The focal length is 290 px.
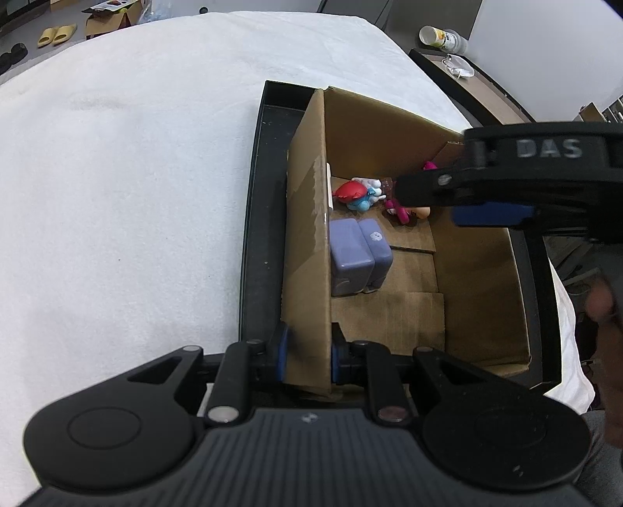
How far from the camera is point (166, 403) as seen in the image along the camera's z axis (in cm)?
5.9

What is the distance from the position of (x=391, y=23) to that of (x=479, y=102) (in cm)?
33.7

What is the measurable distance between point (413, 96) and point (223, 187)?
0.36 meters

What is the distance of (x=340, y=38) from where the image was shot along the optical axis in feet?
1.39

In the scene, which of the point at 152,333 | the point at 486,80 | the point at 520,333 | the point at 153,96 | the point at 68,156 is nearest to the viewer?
the point at 520,333

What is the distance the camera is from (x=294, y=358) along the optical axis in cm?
14.5

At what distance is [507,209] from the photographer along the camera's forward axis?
14.0cm

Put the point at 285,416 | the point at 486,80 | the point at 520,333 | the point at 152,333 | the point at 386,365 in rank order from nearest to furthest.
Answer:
the point at 285,416 < the point at 386,365 < the point at 520,333 < the point at 152,333 < the point at 486,80

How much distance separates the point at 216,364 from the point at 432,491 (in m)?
0.08

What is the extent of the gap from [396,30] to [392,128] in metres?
0.65

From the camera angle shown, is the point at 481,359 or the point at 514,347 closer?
the point at 514,347

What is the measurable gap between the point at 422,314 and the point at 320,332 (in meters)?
0.15

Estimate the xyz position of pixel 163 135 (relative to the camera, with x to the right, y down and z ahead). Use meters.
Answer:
(-0.147, -0.128, 0.250)

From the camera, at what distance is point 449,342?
23.2 cm

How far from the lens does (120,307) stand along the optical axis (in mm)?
184

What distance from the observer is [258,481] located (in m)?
0.04

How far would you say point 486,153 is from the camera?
7.5 cm

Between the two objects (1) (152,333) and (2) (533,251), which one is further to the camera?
(2) (533,251)

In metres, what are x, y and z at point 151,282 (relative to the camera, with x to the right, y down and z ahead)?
(-0.119, 0.016, 0.199)

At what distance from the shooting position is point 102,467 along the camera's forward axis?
35mm

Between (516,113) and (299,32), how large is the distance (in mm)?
745

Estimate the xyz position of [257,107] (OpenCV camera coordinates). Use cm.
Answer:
(-5.8, -17.5, 29.6)

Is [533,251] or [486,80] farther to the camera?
[486,80]
